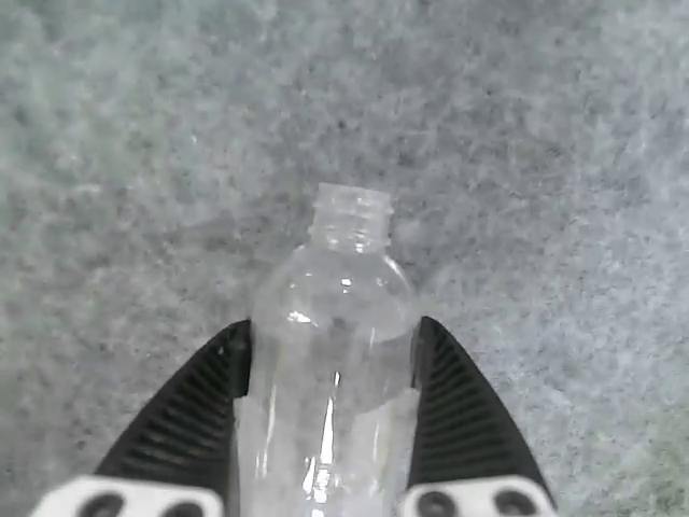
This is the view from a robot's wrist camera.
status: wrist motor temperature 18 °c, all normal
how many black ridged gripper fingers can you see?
two fingers
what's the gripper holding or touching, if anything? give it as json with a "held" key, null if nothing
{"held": "clear bottle"}
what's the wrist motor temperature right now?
the wrist motor is at 18 °c.
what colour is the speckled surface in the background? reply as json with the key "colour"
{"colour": "grey"}
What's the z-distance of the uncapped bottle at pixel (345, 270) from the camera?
0.133 m
